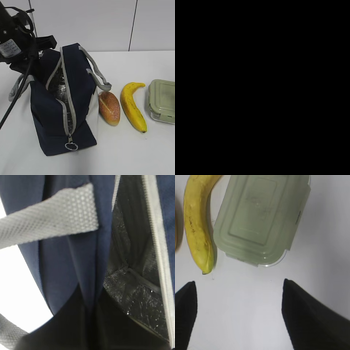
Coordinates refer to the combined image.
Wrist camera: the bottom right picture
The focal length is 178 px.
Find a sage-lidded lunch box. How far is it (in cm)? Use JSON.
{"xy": [263, 217], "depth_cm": 22.7}
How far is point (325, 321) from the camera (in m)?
0.073
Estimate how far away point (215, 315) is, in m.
0.300
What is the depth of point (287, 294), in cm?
10.8
